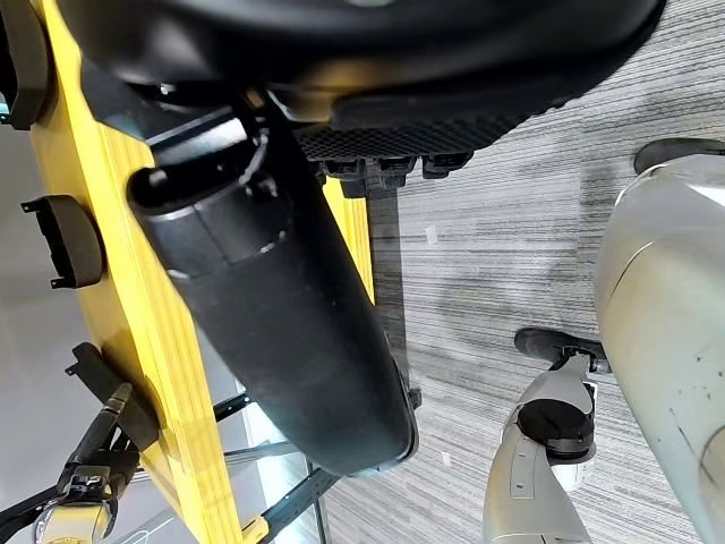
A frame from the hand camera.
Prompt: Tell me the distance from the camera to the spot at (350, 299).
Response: 0.078 m

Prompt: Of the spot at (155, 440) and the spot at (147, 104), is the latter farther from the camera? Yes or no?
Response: no

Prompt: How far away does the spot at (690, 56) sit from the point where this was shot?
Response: 0.478 m

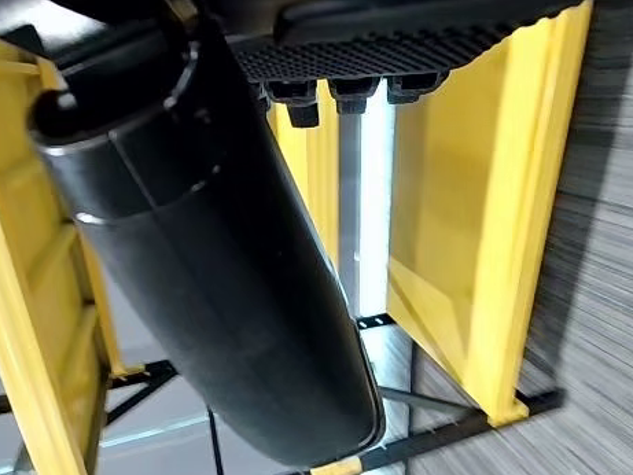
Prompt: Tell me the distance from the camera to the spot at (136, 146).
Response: 0.056 m

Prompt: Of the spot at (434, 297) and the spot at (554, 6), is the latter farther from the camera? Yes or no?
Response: no

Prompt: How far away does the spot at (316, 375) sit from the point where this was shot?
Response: 0.088 m

